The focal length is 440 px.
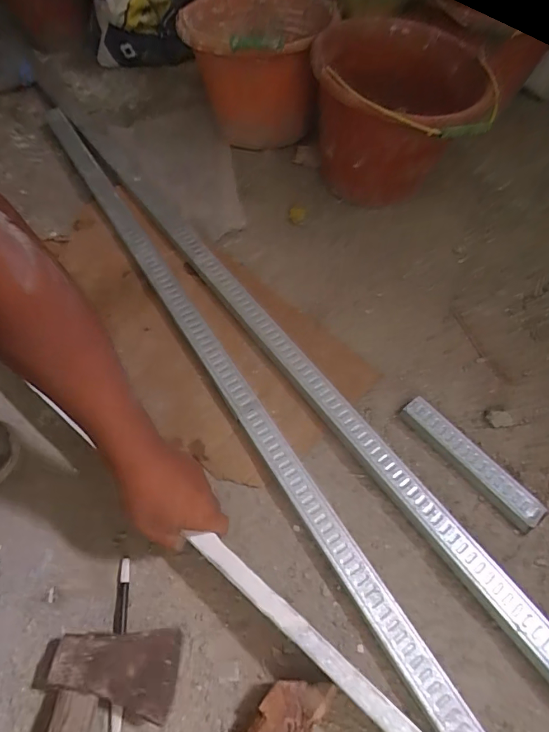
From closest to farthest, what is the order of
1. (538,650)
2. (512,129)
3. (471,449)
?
(538,650) → (471,449) → (512,129)

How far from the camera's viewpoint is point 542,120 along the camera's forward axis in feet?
2.720

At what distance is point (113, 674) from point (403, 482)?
1.113ft

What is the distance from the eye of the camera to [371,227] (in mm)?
749

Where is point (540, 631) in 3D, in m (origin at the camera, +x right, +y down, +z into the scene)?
(0.256, 0.255, 0.422)

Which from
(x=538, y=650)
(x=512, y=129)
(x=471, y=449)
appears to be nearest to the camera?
(x=538, y=650)

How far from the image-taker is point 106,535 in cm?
48.7

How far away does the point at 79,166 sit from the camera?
0.792 meters

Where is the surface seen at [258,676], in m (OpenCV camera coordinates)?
(-0.016, 0.301, 0.424)

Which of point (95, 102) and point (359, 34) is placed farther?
point (95, 102)

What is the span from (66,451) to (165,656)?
261mm

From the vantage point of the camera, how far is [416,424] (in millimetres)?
540

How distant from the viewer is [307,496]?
48.9cm

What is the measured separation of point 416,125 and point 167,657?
2.139ft

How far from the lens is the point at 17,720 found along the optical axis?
0.400m

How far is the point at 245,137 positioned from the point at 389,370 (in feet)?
1.731

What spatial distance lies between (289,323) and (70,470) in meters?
0.343

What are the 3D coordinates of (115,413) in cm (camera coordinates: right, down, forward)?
(-12.1, 3.6, 33.2)

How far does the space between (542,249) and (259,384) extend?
509mm

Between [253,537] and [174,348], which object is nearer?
[253,537]

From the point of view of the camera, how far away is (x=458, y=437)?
526mm

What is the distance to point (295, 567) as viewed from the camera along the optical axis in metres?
0.473
